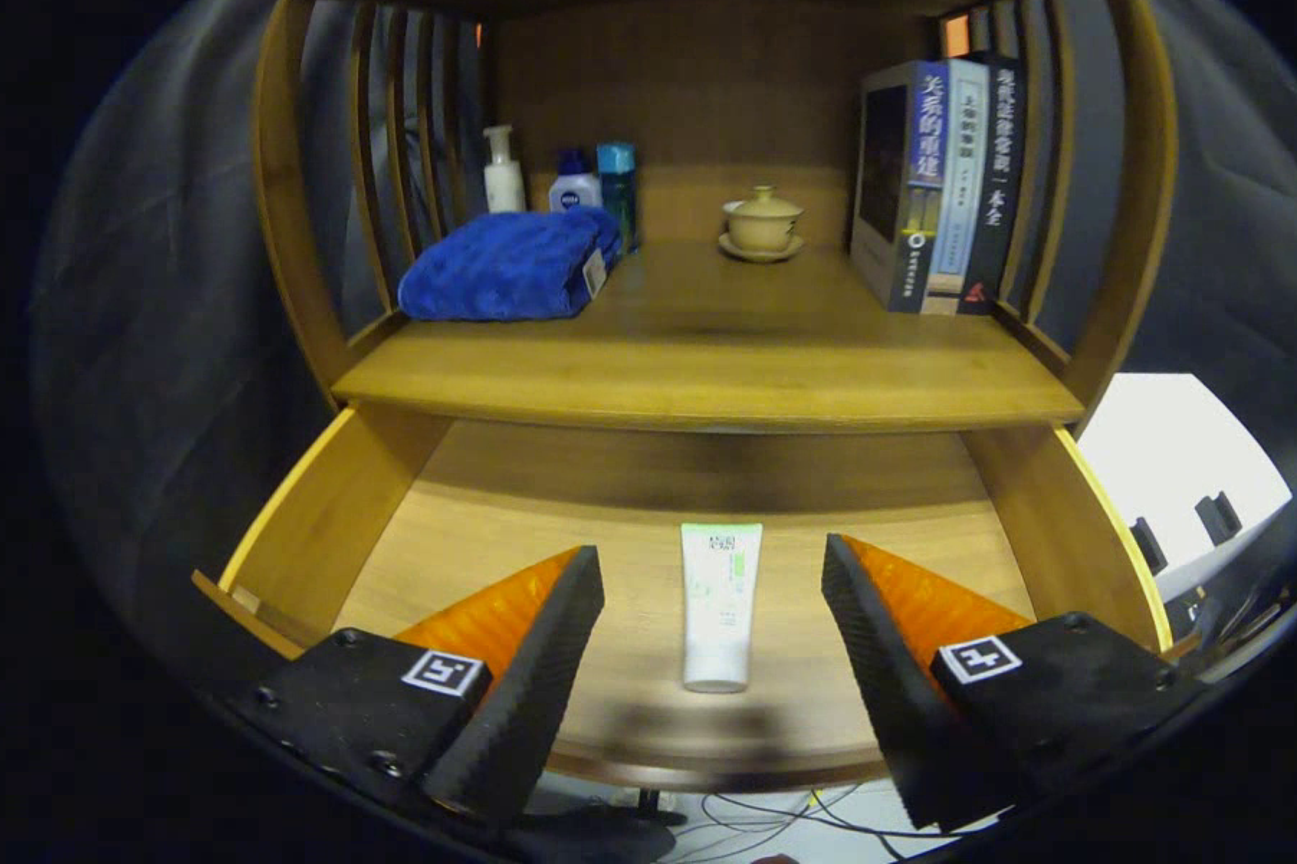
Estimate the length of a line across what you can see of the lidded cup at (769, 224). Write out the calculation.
Real span ≈ 7.6 cm
Opposite edges: (723, 224), (795, 224)
Apparent span = 795 - 723 = 72 px
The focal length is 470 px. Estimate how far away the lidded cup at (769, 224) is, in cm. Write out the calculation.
Distance from the camera = focal length * real span / apparent span = 470 * 7.6 / 72 = 49.6 cm
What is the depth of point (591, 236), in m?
0.414
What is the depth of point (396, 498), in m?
0.325
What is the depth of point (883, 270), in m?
0.393
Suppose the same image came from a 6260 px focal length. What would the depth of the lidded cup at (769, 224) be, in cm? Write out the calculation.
Distance from the camera = focal length * real span / apparent span = 6260 * 7.6 / 72 = 660.8 cm
